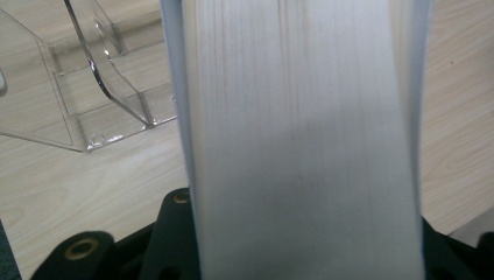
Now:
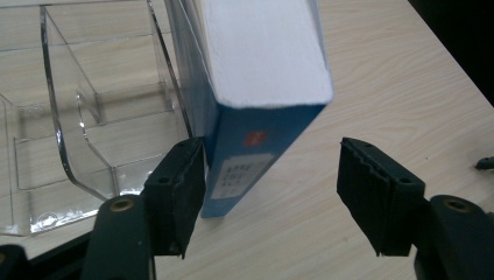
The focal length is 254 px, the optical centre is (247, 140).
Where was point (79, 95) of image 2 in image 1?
[98, 24]
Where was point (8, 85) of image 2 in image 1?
[34, 23]
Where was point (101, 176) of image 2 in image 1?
[133, 101]
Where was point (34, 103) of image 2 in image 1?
[60, 38]
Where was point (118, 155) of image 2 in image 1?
[143, 81]
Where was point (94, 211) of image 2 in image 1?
[132, 131]
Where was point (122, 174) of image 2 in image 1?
[150, 98]
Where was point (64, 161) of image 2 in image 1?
[98, 79]
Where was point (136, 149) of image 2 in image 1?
[158, 75]
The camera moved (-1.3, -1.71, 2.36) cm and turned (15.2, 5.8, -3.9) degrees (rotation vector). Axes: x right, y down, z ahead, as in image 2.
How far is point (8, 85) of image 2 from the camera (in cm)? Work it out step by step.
Same point in image 1: (34, 23)
Lens distortion: small
With the camera's turn undone = (34, 23) rotated by (-15.2, -5.8, 3.9) degrees = (16, 76)
Shift in y = 76 - 85 = -9 px, too small to triangulate
Depth ~ 28.8 cm
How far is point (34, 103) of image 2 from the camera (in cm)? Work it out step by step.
Same point in image 1: (60, 38)
Lens distortion: small
With the camera's turn undone = (60, 38) rotated by (-15.2, -5.8, 3.9) degrees = (39, 92)
Shift in y = 92 - 103 = -11 px
Pixels from centre = 92 - 140 = -48 px
Depth = (focal length * move down - pixels from centre * move ahead) / shift = (254 * (-1.71) - (-48) * 2.36) / (-11) = (-434.34 - (-113.28)) / (-11) = -321.06 / (-11) = 29.2 cm
